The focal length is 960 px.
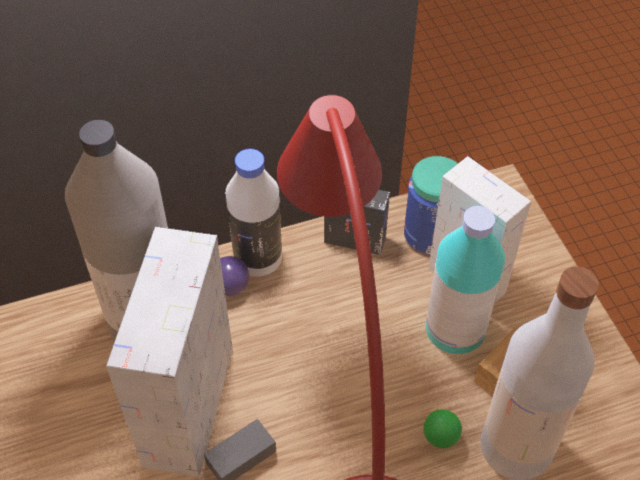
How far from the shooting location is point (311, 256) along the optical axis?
45.21 inches

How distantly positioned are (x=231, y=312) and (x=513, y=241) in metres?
0.33

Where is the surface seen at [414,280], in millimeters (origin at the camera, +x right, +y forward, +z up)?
(111, 1127, -48)

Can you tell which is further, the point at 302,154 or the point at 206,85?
the point at 206,85

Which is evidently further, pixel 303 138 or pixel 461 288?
pixel 461 288

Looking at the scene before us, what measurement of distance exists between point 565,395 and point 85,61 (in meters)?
0.81

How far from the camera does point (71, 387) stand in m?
1.04

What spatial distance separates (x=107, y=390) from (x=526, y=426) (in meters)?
0.45

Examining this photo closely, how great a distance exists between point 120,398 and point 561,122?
61.66 inches

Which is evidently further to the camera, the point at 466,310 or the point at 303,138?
the point at 466,310

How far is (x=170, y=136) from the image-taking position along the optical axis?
147.0cm

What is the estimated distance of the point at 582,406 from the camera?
1029 mm

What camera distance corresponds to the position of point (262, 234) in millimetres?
1068

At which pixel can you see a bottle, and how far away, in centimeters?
(541, 382), 82.8 centimeters

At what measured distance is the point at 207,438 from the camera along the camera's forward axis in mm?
995

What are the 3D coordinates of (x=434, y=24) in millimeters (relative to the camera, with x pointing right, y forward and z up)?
(285, 2390, 536)

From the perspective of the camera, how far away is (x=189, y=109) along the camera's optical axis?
56.70 inches

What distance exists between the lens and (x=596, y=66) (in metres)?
2.30
